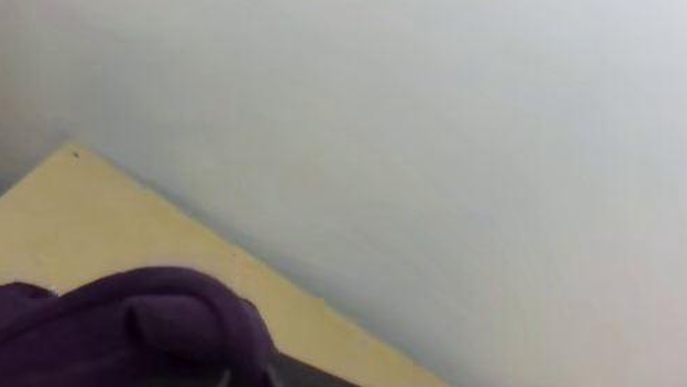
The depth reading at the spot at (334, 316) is sixty-seven centimetres.
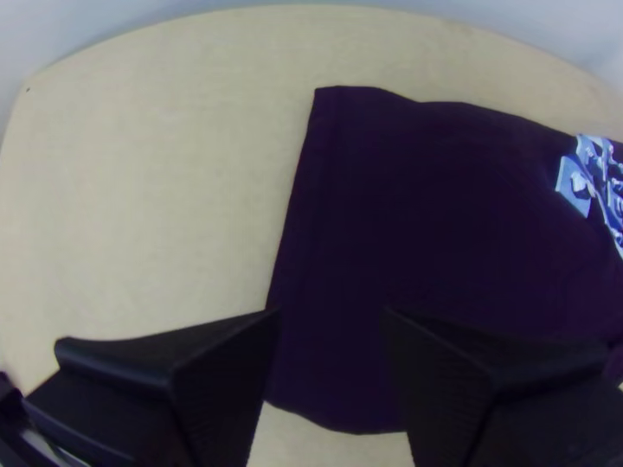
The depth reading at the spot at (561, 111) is twenty-seven centimetres.
